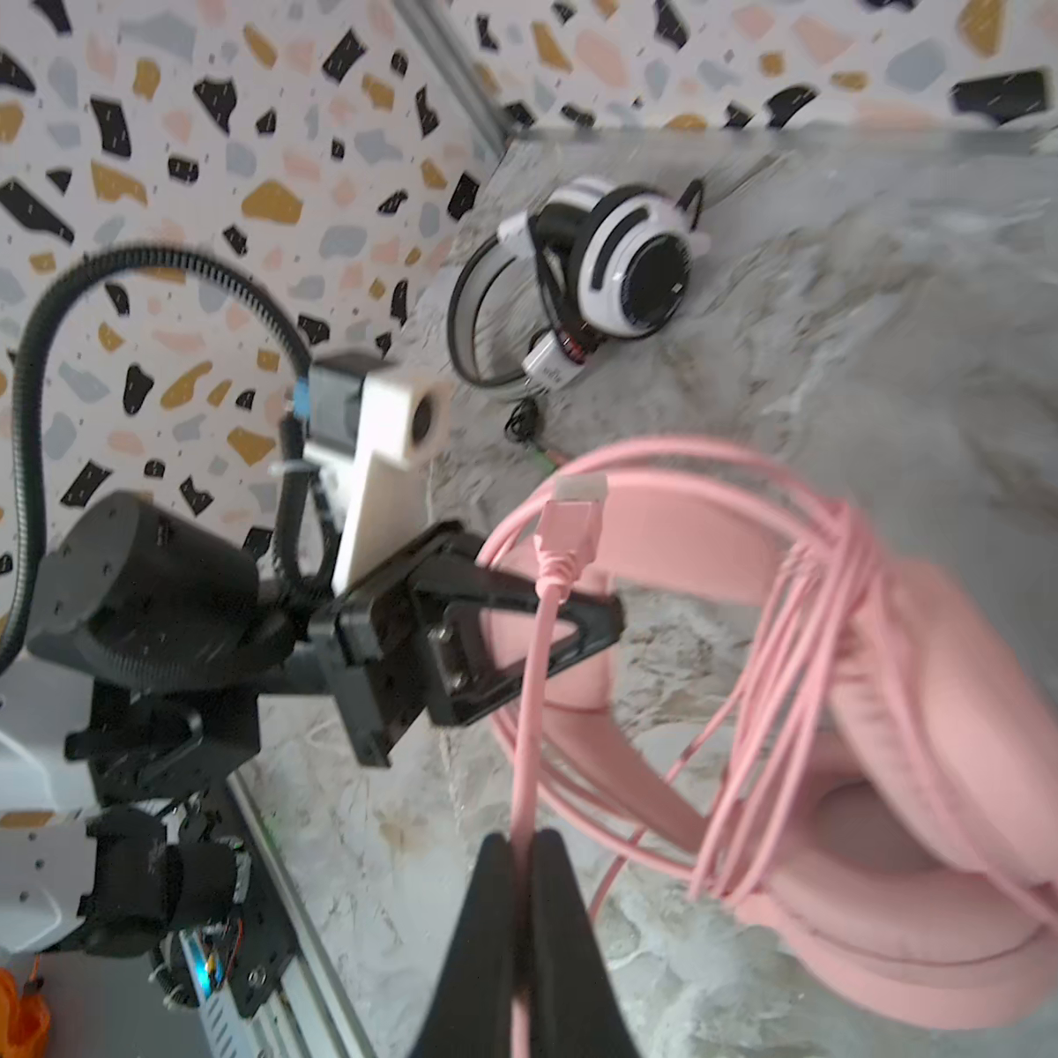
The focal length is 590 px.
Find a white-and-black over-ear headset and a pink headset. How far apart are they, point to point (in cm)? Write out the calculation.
White-and-black over-ear headset: at (626, 244), depth ≈ 41.9 cm
Pink headset: at (914, 799), depth ≈ 16.6 cm
Offset in the image plane ≈ 26.0 cm
Depth offset = 41.9 − 16.6 = 25.3 cm
Distance = √(offset in the image plane² + depth offset²) = √(26.0² + 25.3²) = 36.3 cm
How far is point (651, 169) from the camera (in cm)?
56.3
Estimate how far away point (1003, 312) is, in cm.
35.1
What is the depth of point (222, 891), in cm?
50.3
